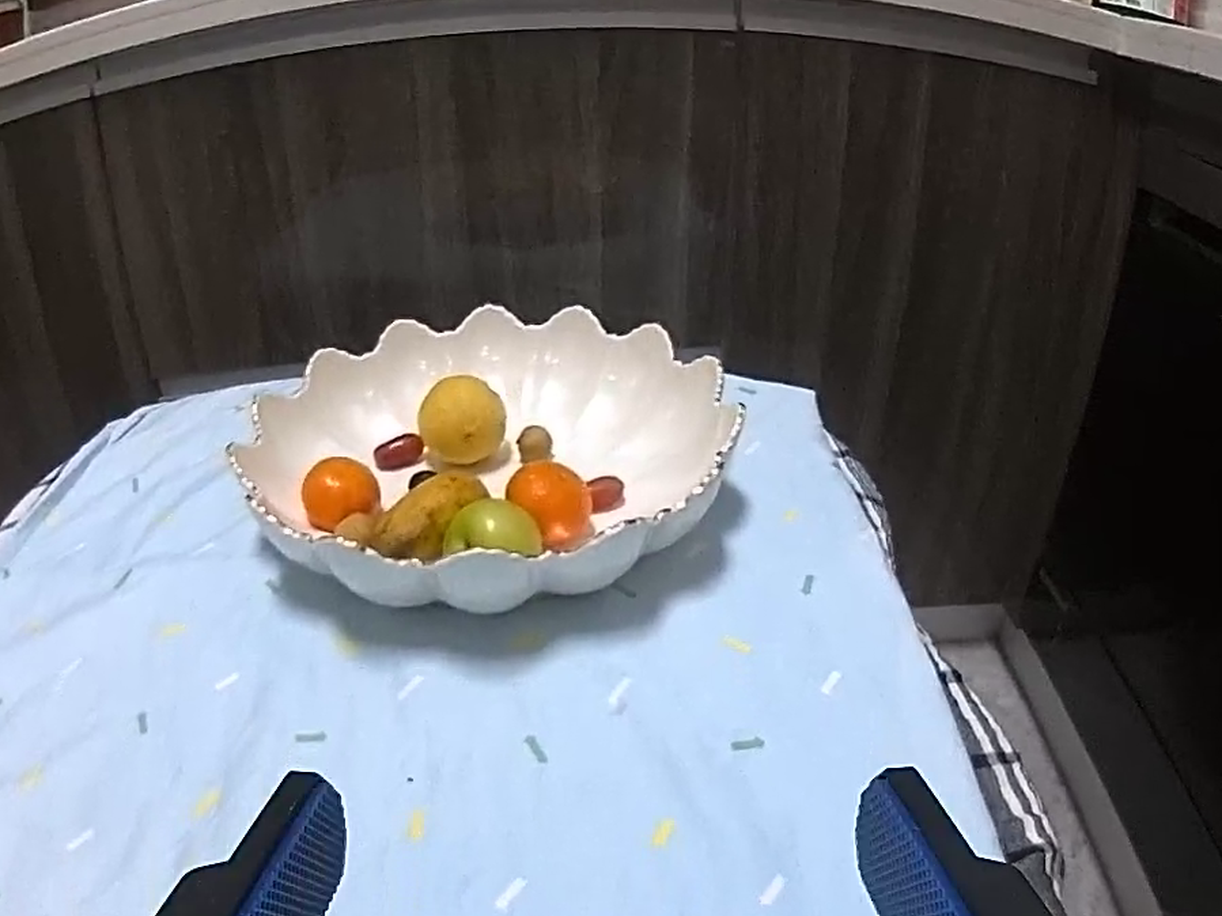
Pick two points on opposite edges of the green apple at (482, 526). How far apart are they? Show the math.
Real span ~ 4.3 cm
Edges: (449, 526), (537, 527)
Apparent span = sqrt((537 - 449)**2 + (527 - 526)**2) = 88 px
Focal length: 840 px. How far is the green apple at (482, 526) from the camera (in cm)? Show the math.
Distance = focal length * real span / apparent span = 840 * 4.3 / 88 = 41.0 cm
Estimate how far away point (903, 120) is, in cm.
64.5
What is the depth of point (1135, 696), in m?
0.711
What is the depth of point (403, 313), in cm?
75.3
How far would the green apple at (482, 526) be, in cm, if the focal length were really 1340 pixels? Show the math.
Distance = focal length * real span / apparent span = 1340 * 4.3 / 88 = 65.5 cm
